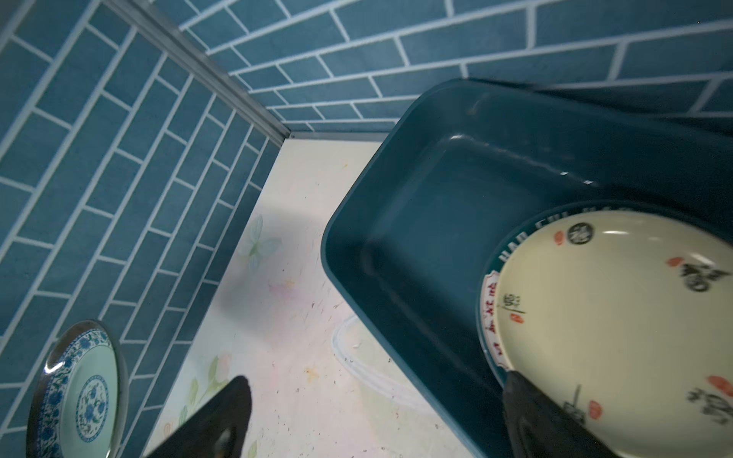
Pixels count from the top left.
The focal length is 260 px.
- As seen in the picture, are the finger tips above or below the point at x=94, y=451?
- Above
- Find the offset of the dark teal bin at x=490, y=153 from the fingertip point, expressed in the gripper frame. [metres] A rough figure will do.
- 0.14 m right, 0.03 m up, 0.25 m forward
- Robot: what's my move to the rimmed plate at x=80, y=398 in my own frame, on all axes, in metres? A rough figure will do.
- 0.28 m left, 0.15 m down, 0.09 m forward
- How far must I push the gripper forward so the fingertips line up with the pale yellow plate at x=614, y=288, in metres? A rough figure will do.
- Approx. 0.10 m
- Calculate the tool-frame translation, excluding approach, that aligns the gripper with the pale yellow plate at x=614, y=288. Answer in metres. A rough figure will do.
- 0.19 m right, 0.03 m down
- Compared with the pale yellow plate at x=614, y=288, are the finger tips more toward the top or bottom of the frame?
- Bottom
